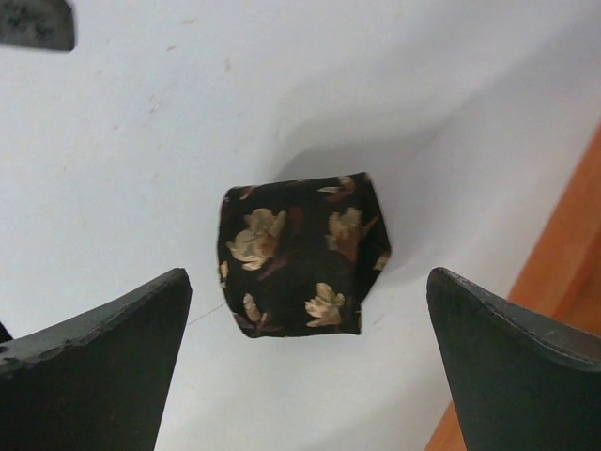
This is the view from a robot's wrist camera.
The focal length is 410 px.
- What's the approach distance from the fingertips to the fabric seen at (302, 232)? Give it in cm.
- 4.0cm.
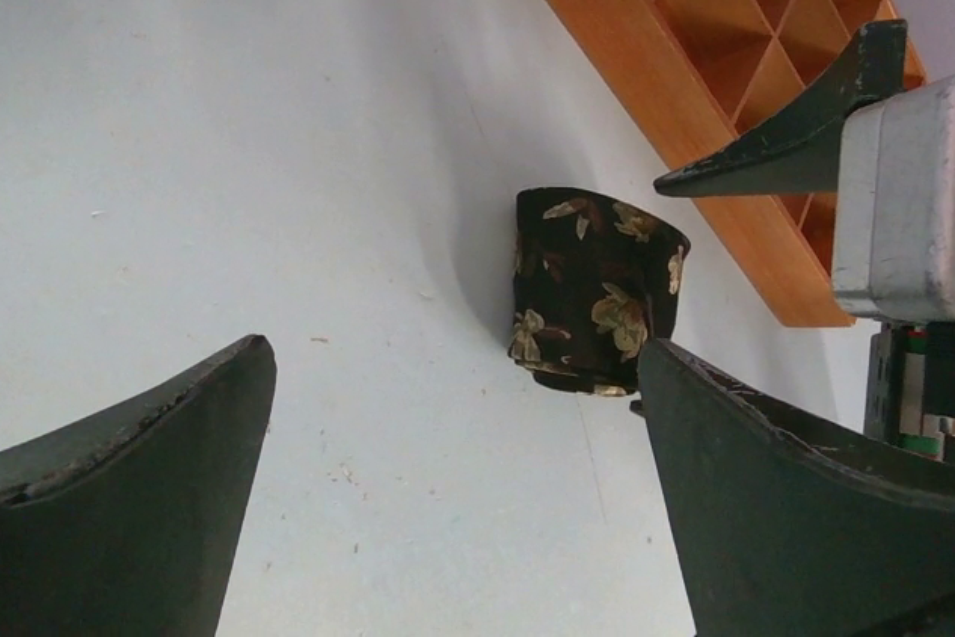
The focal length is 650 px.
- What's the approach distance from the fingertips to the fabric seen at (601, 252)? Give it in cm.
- 9.4cm.
